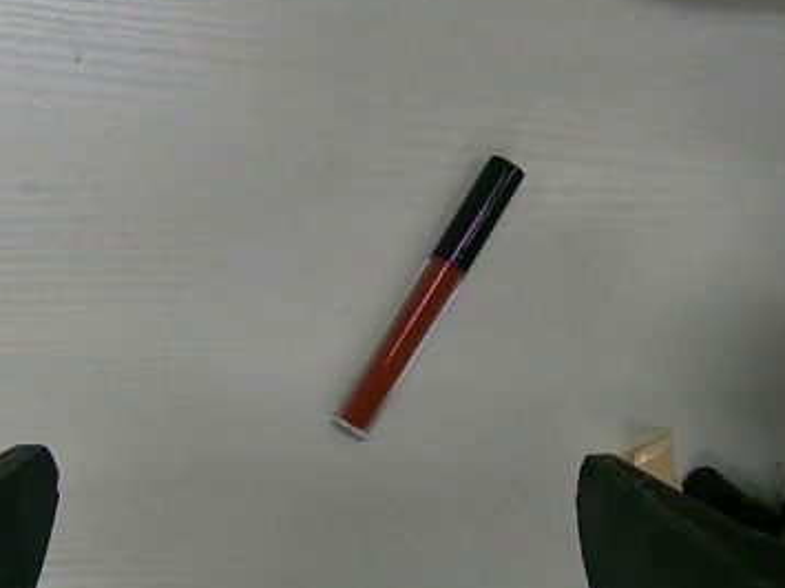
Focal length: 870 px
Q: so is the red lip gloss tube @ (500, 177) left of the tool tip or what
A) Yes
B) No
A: B
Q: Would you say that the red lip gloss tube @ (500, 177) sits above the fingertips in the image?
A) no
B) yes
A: B
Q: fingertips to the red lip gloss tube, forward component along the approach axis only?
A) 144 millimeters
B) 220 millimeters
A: A
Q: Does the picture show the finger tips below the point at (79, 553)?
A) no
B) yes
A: A
